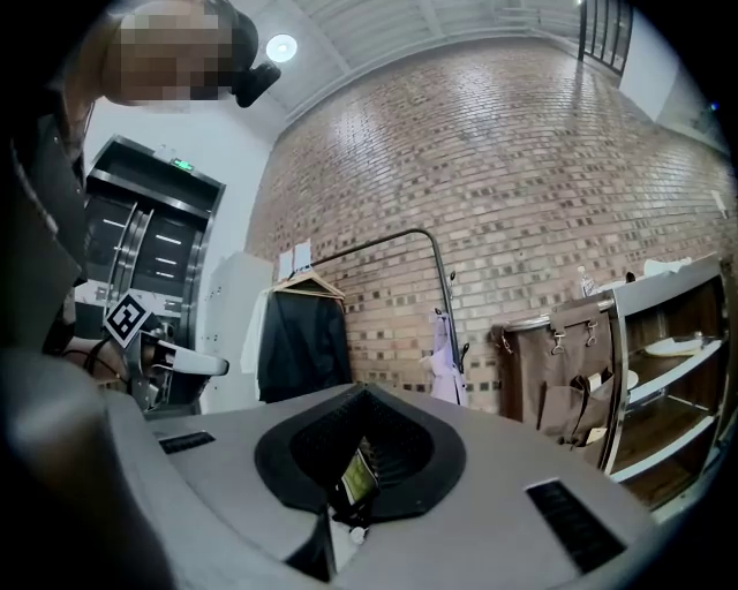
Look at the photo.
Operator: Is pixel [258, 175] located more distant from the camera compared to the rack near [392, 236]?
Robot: yes
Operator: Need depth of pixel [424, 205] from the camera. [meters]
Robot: Estimated at 1.035 m.
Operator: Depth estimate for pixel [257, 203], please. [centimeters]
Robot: That's 242.4 cm.
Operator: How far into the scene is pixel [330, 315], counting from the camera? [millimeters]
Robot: Looks like 1093 mm.
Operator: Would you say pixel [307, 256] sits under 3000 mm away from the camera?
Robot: yes
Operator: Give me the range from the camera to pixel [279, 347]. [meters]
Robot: That's 0.845 m.
